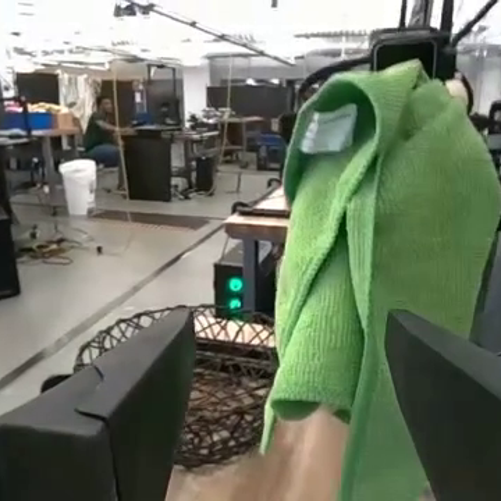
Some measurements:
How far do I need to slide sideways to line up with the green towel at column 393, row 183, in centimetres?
Best guess: 4.5 cm right.
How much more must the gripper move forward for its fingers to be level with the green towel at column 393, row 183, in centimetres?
Close to 8.2 cm.
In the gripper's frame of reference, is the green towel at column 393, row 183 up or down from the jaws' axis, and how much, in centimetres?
The gripper should go 2.1 cm up.
